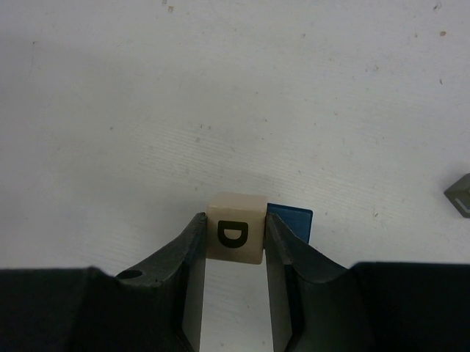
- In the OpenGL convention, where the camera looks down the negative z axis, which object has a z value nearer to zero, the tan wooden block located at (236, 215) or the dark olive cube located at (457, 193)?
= the tan wooden block
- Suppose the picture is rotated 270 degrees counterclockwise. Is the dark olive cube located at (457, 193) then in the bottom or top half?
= bottom
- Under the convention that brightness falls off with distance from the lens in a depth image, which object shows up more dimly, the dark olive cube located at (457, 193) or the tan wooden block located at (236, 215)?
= the dark olive cube
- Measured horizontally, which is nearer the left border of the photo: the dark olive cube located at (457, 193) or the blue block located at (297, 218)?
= the blue block
